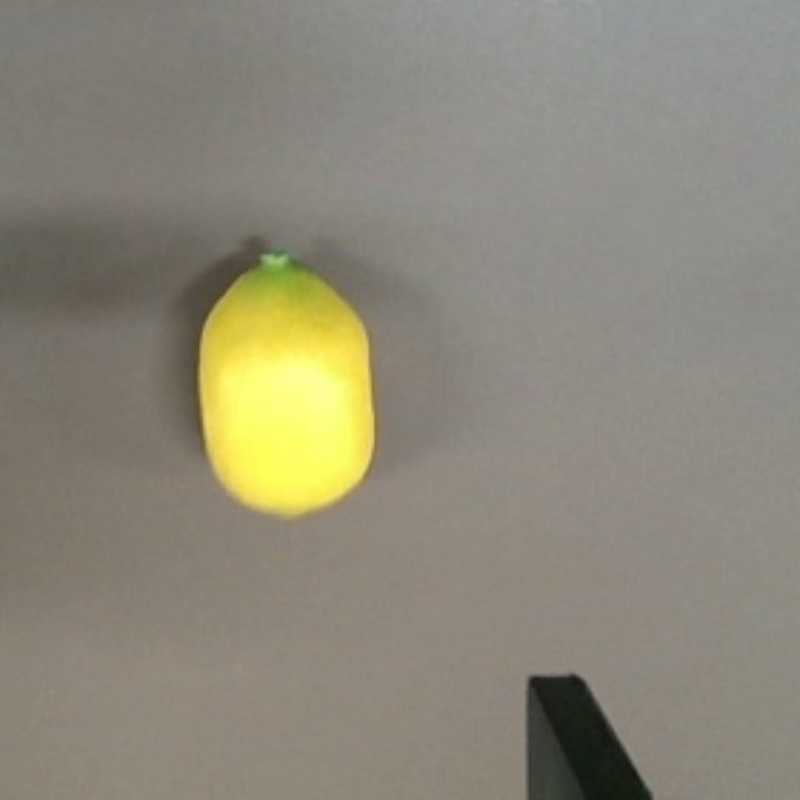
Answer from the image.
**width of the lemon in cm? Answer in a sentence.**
The true width of the lemon is 5.7 cm.

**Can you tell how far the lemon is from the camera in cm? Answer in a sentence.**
The estimated depth of the lemon from the camera is 34.9 cm.

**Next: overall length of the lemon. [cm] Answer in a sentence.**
In real life, the lemon is about 8.8 cm long.

